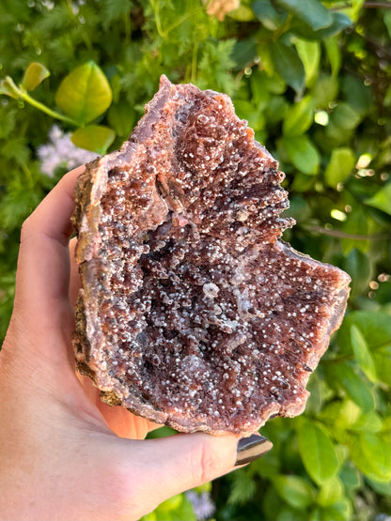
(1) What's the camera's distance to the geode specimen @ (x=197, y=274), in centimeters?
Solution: Looks like 29.3 centimeters.
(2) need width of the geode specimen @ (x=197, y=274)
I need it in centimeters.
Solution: It's about 10.3 centimeters across.
